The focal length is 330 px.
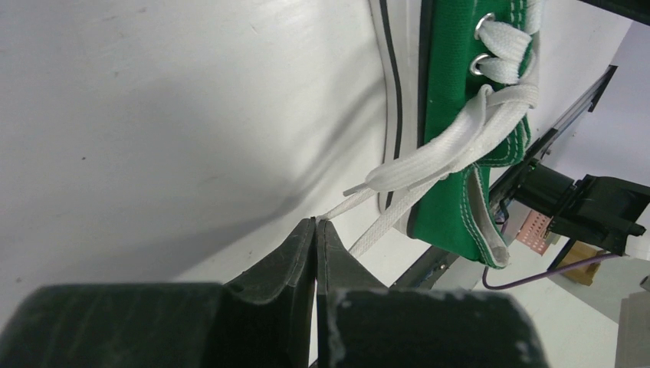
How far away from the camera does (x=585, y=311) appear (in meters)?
2.320

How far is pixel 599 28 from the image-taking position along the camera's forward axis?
38.2 centimetres

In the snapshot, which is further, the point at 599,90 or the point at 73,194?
the point at 599,90

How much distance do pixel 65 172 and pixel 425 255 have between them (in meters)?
0.350

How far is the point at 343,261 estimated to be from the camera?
3.73 inches

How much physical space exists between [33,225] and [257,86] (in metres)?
0.072

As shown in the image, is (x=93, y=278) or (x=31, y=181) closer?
(x=31, y=181)

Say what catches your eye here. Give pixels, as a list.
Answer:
- laces (429,153)

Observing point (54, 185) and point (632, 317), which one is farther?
point (632, 317)

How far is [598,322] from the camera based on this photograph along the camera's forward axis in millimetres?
2263

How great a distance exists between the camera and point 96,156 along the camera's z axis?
0.086m

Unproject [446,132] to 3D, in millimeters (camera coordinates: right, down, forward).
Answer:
(44, -21, 126)

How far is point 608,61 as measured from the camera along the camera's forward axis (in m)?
0.529

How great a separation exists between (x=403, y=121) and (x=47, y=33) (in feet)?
0.422

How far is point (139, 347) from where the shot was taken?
0.099 feet

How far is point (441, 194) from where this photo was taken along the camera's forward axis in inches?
6.97

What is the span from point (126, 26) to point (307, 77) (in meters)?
0.060

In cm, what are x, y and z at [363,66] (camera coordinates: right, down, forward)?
(1.4, -5.1, 14.0)
